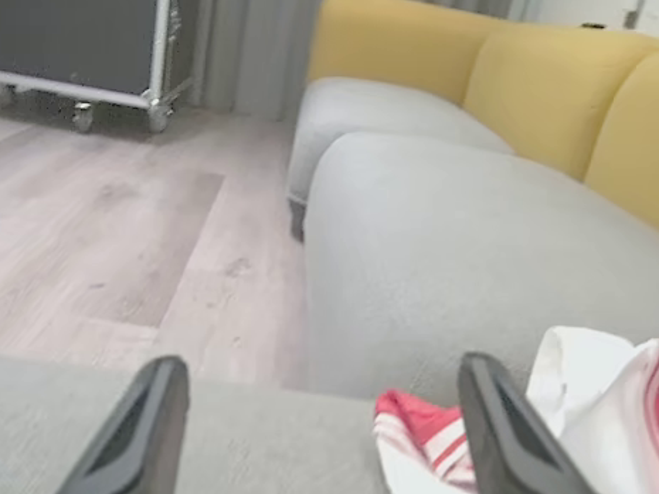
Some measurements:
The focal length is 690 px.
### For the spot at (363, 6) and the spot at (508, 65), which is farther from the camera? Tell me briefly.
I'd go with the spot at (363, 6).

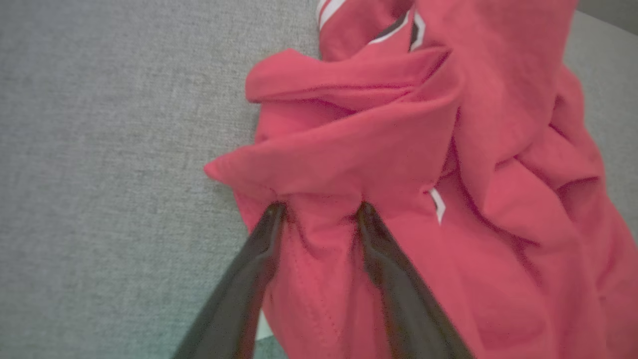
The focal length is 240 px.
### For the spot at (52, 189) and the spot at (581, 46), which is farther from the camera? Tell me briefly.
I'd go with the spot at (581, 46).

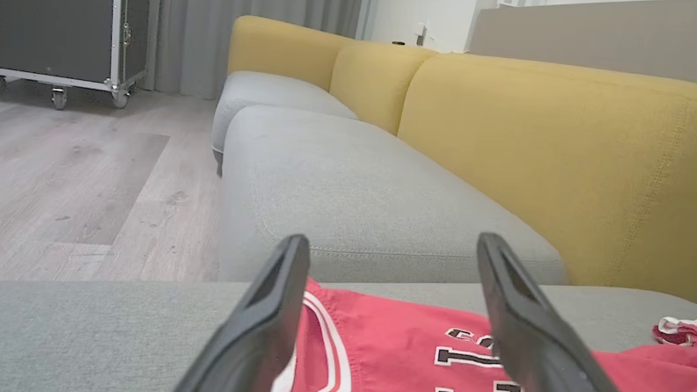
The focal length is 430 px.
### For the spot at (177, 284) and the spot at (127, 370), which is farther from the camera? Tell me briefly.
I'd go with the spot at (177, 284).

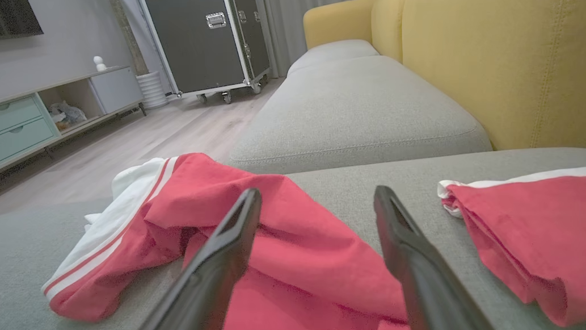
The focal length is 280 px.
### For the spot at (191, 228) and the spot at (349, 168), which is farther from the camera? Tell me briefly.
I'd go with the spot at (349, 168).

